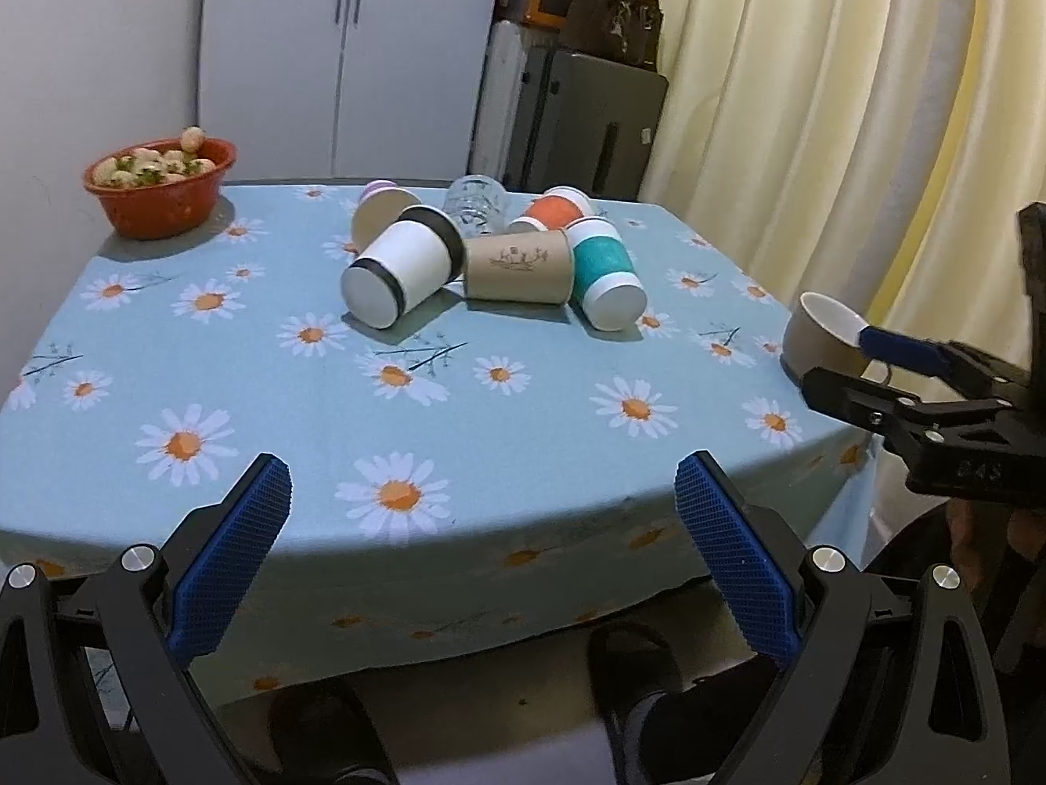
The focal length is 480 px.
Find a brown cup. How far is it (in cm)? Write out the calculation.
Position in the image: (520, 266)
Edges: (463, 267), (573, 267)
Span in the image = 573 - 463 = 110 px
Real span ≈ 9.1 cm
Depth = focal length · real span / span in the image = 480 · 9.1 / 110 = 39.7 cm
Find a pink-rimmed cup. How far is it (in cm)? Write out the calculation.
Position in the image: (379, 208)
Edges: (350, 231), (403, 187)
Span in the image = √((403 - 350)² + (231 - 187)²) = 69 px
Real span ≈ 6.3 cm
Depth = focal length · real span / span in the image = 480 · 6.3 / 69 = 43.8 cm
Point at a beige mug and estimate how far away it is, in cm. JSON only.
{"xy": [825, 333], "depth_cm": 36.0}
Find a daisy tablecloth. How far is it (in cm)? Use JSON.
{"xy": [406, 419], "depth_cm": 29.7}
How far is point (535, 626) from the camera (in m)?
0.37
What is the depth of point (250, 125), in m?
1.45
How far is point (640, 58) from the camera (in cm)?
122.2
